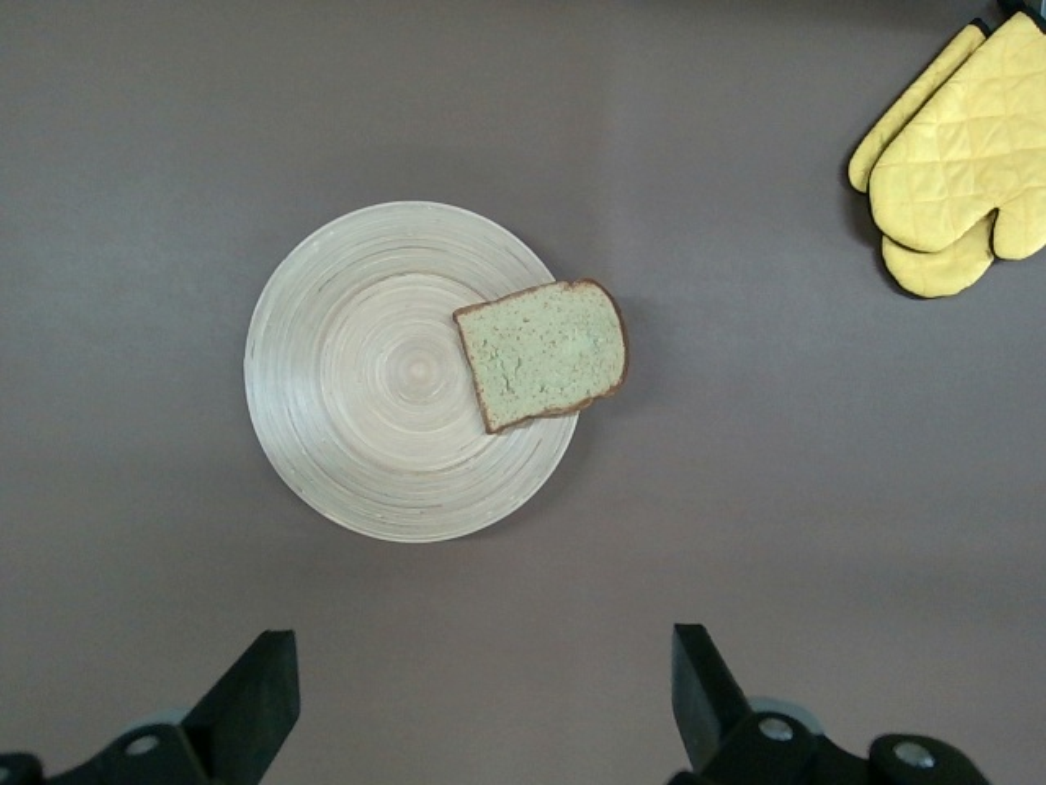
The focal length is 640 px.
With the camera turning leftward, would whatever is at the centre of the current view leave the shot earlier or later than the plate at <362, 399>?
earlier

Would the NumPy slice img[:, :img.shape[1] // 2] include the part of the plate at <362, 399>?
yes

